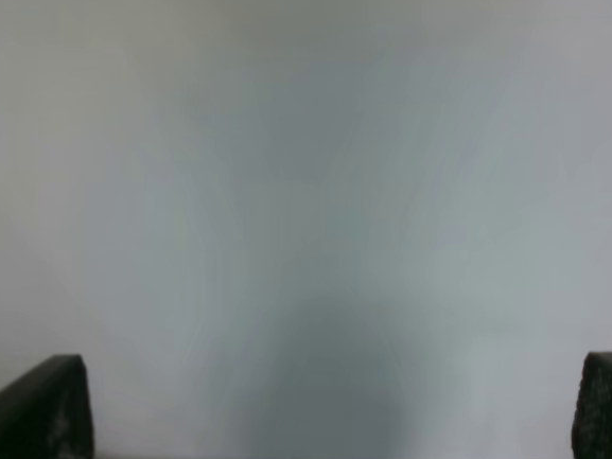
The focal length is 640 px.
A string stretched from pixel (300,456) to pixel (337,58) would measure 19.3 cm.
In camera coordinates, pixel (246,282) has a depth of 30.6 cm.
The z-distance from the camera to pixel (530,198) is 29.1 cm.
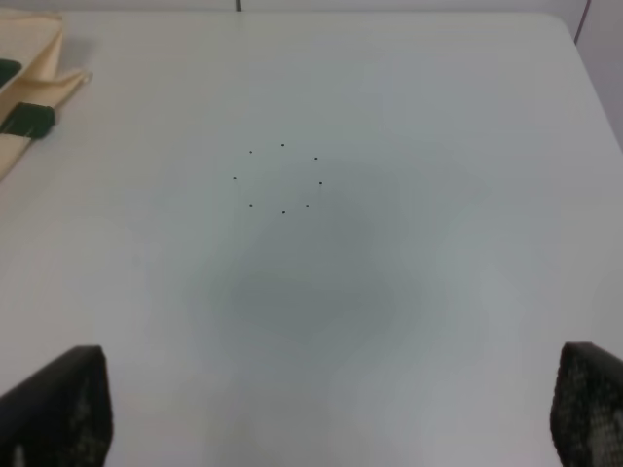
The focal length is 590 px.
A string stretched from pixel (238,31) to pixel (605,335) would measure 48.0 cm.
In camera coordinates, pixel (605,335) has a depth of 41.1 cm.
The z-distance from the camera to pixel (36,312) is 41.3 cm.
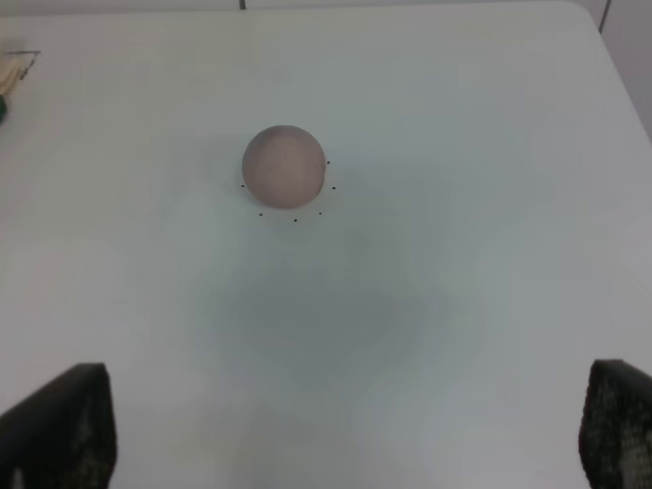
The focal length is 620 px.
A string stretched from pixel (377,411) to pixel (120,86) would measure 40.1 cm.
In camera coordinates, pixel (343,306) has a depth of 42.7 cm.
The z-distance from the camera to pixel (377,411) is 37.6 cm.
